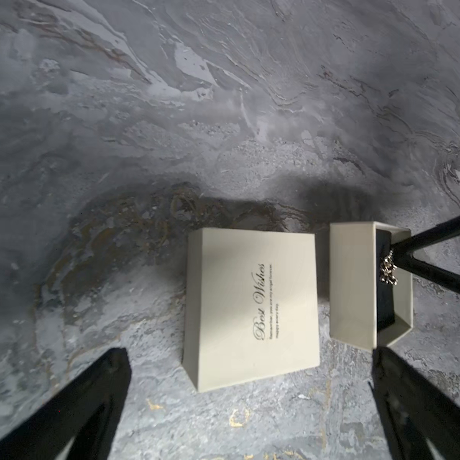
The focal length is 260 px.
**distance left right from fingers to the gold earring? In inches, please. Roughly is fine. Use a full sentence.**
With respect to the gripper tips, the lateral displacement of the gold earring is 5 in to the right.

**Tell me how far into the scene the gold earring sits, measured from the camera. In inches, please. Roughly is fine. Use a full sentence.**
Seen from the camera, the gold earring lies at a depth of 9 in.

